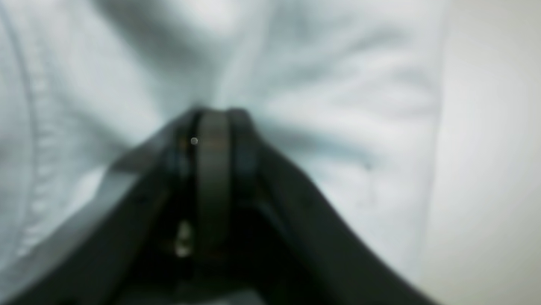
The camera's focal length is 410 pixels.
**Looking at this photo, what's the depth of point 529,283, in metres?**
Approx. 0.165 metres

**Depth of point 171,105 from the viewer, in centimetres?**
Approx. 12.6 centimetres

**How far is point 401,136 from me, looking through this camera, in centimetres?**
Approx. 13.5 centimetres

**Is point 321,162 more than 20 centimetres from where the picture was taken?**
No

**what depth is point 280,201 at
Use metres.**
Approx. 0.082 metres

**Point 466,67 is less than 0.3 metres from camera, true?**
Yes

